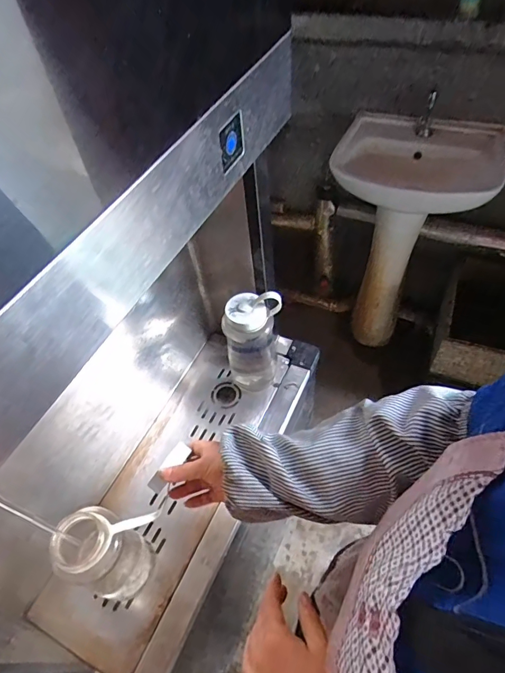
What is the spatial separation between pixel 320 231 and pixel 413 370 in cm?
59.5

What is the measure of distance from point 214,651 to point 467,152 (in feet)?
4.701

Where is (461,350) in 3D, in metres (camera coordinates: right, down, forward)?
(0.614, 0.040, 1.232)

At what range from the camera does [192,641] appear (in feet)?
3.689

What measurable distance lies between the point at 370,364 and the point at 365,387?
98 millimetres

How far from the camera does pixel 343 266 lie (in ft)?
4.971

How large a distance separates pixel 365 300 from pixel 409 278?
0.536ft

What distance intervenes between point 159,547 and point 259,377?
325 mm

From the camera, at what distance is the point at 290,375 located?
811 mm

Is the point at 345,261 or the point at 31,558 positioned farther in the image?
the point at 345,261

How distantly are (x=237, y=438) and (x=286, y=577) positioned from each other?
0.964 m

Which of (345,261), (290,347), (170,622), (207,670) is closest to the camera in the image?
(170,622)

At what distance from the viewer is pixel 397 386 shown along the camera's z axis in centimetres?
154.2

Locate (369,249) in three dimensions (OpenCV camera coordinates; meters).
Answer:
(0.395, -0.292, 1.414)

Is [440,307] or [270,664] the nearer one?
[270,664]

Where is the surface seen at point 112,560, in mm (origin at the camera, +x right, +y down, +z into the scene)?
(-173, 277, 521)

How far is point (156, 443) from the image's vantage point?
2.425 ft

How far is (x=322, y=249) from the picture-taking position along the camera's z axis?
1519mm

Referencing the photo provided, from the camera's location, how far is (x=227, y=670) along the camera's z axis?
1110 millimetres

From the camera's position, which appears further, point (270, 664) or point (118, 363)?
point (118, 363)

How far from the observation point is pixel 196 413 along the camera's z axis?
77.3 centimetres

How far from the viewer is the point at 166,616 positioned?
23.30 inches

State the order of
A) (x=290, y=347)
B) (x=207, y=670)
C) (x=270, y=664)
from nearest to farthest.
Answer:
(x=270, y=664)
(x=290, y=347)
(x=207, y=670)
